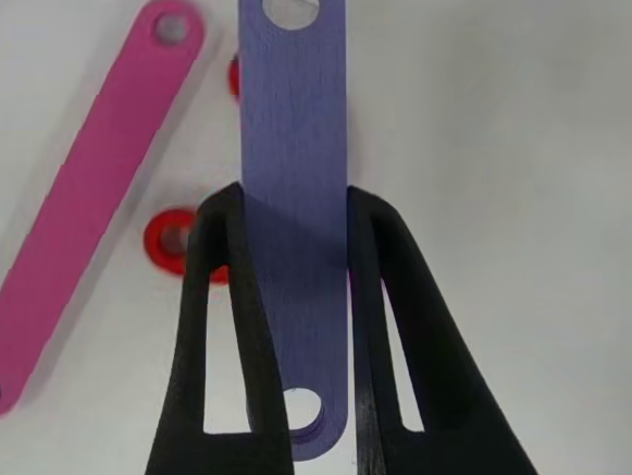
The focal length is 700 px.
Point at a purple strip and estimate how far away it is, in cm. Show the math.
Pixel: (294, 101)
Endpoints: (244, 205), (346, 203)
Apparent size = sqrt((346 - 244)**2 + (205 - 203)**2) = 102 px
Actual size ~ 1.8 cm
Depth = focal length * actual size / apparent size = 700 * 1.8 / 102 = 12.4 cm
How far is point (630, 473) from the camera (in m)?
0.227
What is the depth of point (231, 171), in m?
0.201
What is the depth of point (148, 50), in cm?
18.8
